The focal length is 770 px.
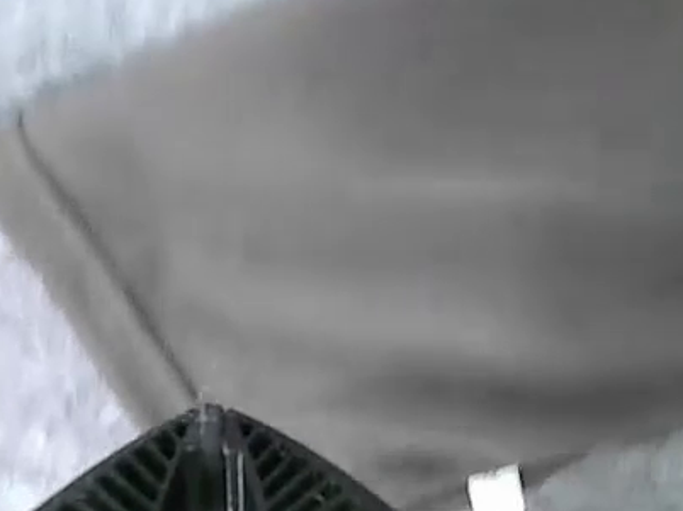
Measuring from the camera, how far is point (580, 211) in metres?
0.21

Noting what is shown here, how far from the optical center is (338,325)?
21.7 centimetres

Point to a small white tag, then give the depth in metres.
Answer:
[495,496], 0.242 metres

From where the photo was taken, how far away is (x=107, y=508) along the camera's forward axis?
9.6 cm

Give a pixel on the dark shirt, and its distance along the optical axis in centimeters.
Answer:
(440, 190), 20.5 centimeters

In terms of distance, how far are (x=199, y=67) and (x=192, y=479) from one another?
0.11m

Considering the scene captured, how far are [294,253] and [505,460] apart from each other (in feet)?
0.30

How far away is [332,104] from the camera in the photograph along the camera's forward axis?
195 millimetres

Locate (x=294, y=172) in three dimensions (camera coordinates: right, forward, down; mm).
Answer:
(-12, 200, -21)

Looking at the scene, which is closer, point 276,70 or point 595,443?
point 276,70

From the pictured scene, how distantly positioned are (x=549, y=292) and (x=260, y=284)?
7.8 cm

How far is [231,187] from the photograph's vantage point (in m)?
0.20

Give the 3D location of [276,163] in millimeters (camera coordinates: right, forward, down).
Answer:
(-17, 199, -24)

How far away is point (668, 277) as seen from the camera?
220 mm

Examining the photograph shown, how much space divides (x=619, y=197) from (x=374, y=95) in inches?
2.72

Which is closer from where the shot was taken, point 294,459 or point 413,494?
point 294,459

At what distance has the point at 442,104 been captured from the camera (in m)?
0.20

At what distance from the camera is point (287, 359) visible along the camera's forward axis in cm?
21.9
